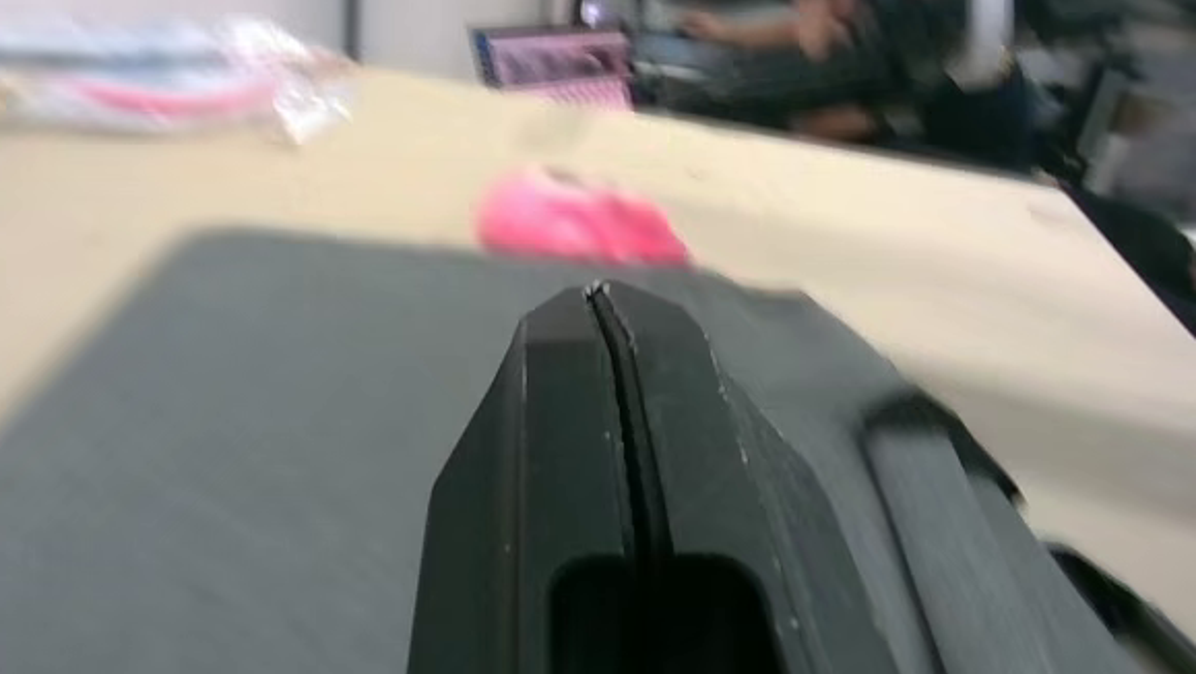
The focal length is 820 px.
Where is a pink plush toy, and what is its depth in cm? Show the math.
Position in the image: (546, 213)
Endpoints: (481, 208), (670, 227)
Size in pixels = √((670 − 481)² + (227 − 208)²) = 190 px
Real size ≈ 10.0 cm
Distance from the camera = focal length × real size / size in pixels = 820 × 10.0 / 190 = 43.2 cm
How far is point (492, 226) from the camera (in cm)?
40.7
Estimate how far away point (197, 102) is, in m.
0.56
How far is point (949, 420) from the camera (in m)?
0.25
